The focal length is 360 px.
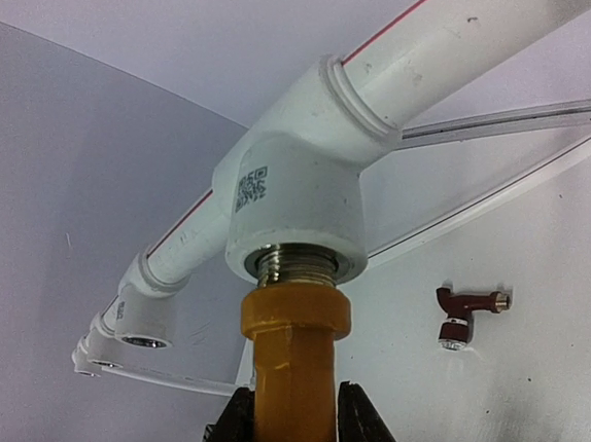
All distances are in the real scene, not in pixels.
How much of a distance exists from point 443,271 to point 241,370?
563mm

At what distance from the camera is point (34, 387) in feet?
1.805

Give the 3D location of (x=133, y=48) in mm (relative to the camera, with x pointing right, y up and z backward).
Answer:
(-313, 333, -582)

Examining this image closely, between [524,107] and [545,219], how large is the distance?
0.186 meters

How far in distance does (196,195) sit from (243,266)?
28.52 inches

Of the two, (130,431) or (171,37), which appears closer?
(171,37)

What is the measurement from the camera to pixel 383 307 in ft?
1.773

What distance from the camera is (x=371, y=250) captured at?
603 millimetres

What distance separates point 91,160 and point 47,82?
202mm

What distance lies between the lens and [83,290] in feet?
2.078

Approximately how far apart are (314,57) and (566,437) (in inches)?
24.05

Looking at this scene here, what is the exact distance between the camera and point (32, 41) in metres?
0.548

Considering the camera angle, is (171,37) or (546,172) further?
(171,37)

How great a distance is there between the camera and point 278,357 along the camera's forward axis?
0.258ft

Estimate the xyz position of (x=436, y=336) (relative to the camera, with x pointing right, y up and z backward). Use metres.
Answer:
(0.195, -0.160, -0.449)

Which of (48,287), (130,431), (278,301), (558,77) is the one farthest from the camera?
(130,431)

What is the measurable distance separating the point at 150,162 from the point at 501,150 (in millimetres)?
673

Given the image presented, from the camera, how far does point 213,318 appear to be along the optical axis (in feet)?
2.640

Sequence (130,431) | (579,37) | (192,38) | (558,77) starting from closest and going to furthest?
1. (579,37)
2. (558,77)
3. (192,38)
4. (130,431)

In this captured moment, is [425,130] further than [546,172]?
Yes

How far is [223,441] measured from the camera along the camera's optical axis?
0.212ft

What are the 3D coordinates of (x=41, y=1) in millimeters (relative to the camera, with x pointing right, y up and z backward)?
(-456, 396, -438)

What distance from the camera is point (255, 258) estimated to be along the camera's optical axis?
9.6 centimetres
